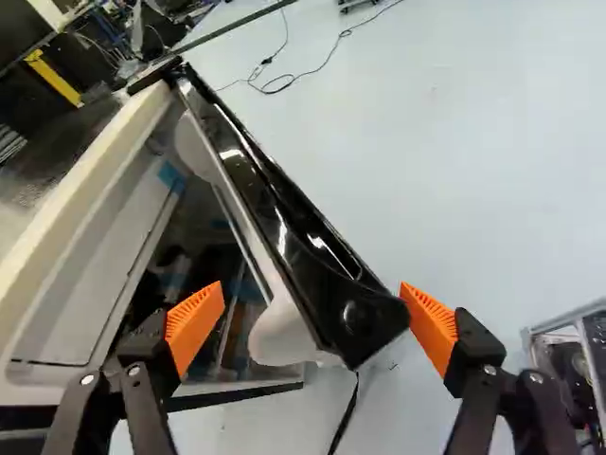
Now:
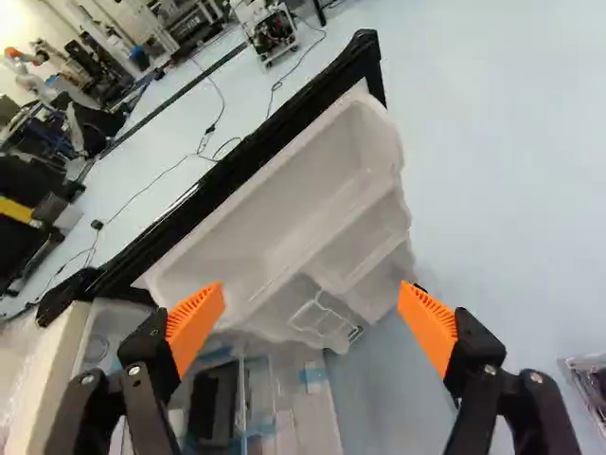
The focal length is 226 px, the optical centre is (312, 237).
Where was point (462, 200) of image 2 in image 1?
[489, 182]
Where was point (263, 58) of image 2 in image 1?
[341, 2]
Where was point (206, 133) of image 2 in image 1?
[262, 63]
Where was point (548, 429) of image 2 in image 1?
on the gripper
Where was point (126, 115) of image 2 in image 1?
[188, 29]
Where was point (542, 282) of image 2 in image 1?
[534, 269]
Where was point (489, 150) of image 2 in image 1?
[533, 144]
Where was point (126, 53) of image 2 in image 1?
out of view
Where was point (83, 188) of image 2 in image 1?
hidden
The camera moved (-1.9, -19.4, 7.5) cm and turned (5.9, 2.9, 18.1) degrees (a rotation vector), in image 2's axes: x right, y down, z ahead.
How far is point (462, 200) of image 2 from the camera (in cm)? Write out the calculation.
Match in image 1: (489, 182)
Lens distortion: small
Without the rotation = (489, 182) rotated by (-5.9, -2.9, -18.1) degrees = (446, 160)
Disparity in y = 160 − 200 = -40 px
Pixels from centre = 160 − 237 = -77 px
Depth = (focal length × move down − pixels from centre × move ahead) / disparity = (226 × (-19.4) − (-77) × 7.5) / (-40) = (-4384.4 − (-577.5)) / (-40) = -3806.9 / (-40) = 95.2 cm
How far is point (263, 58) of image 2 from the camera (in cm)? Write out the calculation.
Match in image 1: (341, 2)
Lens distortion: too large to triangulate
Depth by eye ≈ 244.7 cm
